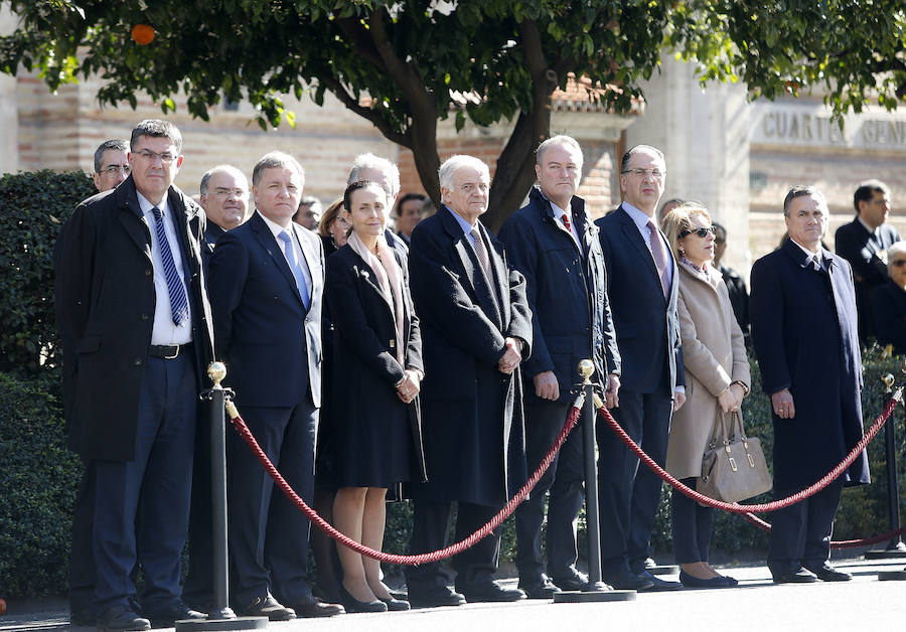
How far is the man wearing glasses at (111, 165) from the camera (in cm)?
1634.4
